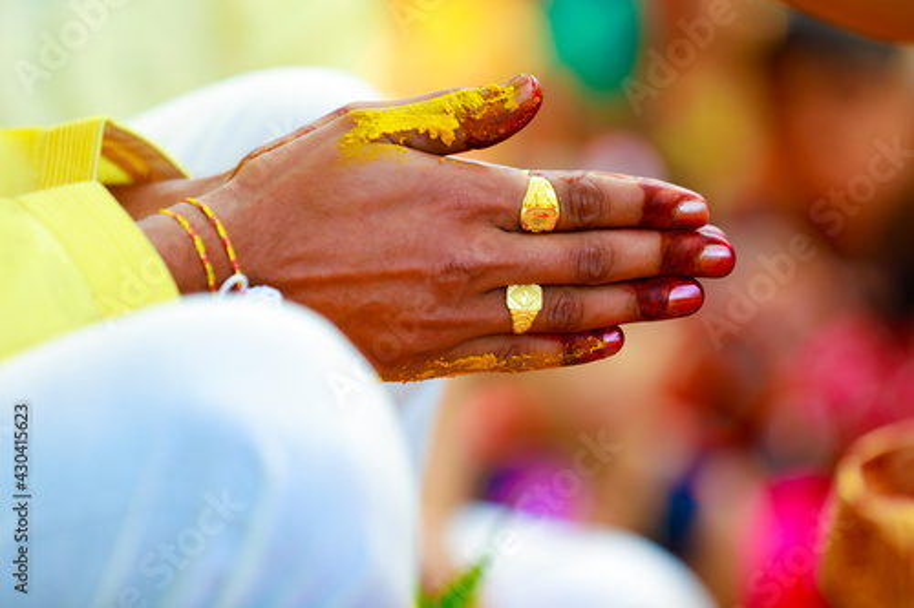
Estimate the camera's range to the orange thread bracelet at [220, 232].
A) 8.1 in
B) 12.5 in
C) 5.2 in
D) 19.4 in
D

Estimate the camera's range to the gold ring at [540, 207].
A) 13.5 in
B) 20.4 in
B

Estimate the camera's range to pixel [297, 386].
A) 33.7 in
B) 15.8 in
B

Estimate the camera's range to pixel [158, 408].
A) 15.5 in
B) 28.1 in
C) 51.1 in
A

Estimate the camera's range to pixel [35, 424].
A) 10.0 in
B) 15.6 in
B

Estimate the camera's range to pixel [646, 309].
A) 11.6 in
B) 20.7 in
B

